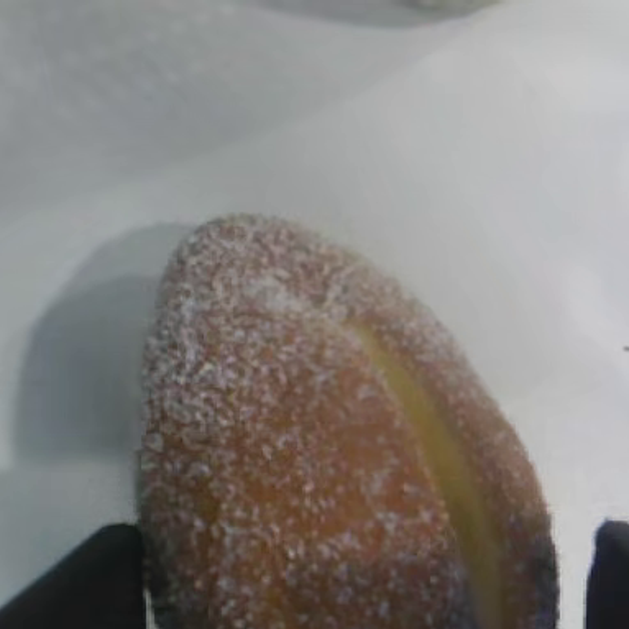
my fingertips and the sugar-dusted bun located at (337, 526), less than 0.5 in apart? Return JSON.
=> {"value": false}
